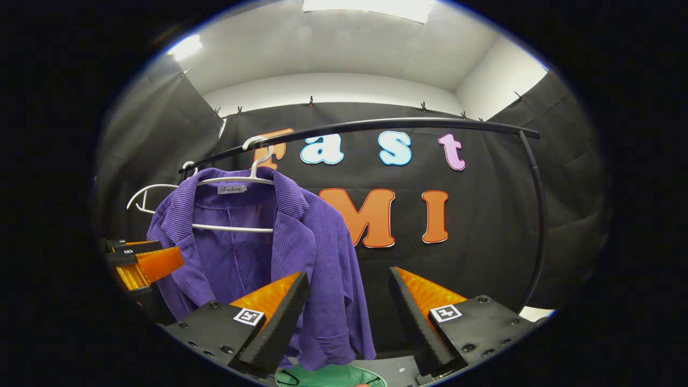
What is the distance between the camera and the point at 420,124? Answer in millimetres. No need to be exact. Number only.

232

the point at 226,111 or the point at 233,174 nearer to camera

point at 233,174

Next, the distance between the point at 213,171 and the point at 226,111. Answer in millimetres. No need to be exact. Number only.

1948

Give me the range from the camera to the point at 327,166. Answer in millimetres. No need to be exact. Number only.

905

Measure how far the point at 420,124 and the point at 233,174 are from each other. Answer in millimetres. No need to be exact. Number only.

352

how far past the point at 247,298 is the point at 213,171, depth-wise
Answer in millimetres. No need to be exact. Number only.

173

